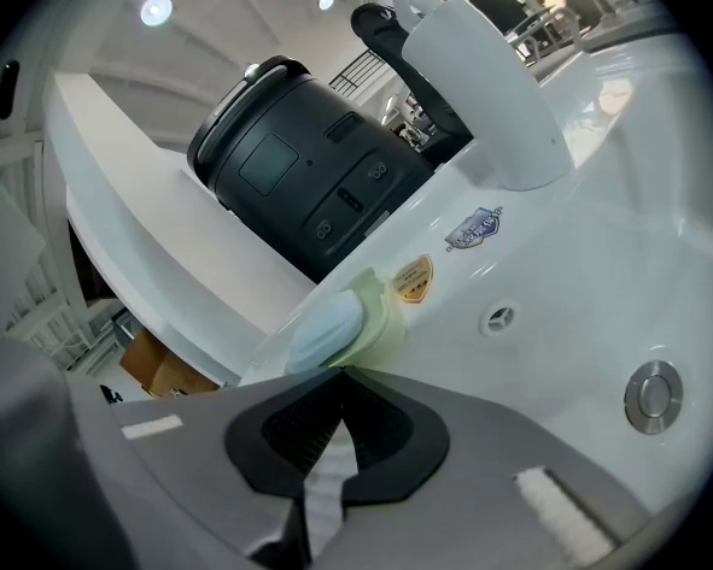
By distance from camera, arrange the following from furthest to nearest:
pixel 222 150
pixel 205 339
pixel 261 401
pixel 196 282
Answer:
pixel 222 150 > pixel 205 339 > pixel 196 282 > pixel 261 401

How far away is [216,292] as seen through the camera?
0.259m

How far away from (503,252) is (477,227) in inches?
1.13

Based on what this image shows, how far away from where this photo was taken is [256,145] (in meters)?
0.391

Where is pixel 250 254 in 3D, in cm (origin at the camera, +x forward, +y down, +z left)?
(38.0, -6.9, 24.5)

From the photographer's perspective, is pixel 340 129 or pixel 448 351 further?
pixel 340 129

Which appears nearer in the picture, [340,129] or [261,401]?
[261,401]

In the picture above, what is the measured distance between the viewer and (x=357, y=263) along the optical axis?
182mm

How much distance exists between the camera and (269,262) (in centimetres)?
41.7

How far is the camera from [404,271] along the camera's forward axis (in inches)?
5.52

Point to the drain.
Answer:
(652,394)

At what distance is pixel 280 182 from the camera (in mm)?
437

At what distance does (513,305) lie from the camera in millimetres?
88

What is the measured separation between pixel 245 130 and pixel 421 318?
639mm

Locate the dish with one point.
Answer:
(377, 317)

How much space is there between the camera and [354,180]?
46.0 centimetres

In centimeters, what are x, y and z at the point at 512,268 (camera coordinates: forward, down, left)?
(8.4, -0.9, -8.6)

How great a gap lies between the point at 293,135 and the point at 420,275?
532mm

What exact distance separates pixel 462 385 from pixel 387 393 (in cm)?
7.5
